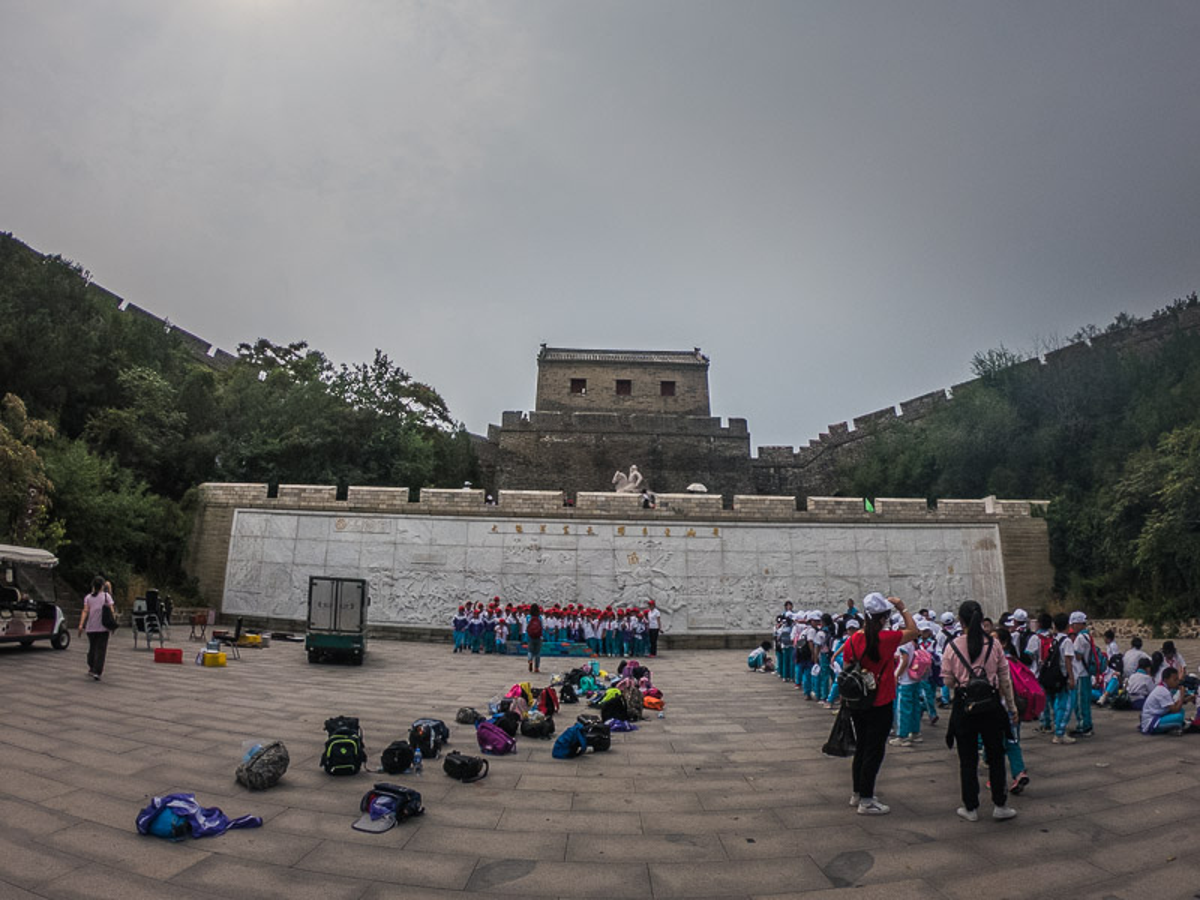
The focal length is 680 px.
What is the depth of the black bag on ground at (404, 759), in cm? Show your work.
Endpoints: (380, 757), (422, 757)
Real size ≈ 34.5 cm
Size in pixels = 422 - 380 = 42 px
Depth = focal length * real size / size in pixels = 680 * 34.5 / 42 = 558.6 cm
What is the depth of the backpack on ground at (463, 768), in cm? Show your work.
Endpoints: (443, 760), (488, 771)
Real size ≈ 38.0 cm
Size in pixels = sqrt((488 - 443)^2 + (771 - 760)^2) = 46 px
Depth = focal length * real size / size in pixels = 680 * 38.0 / 46 = 561.7 cm
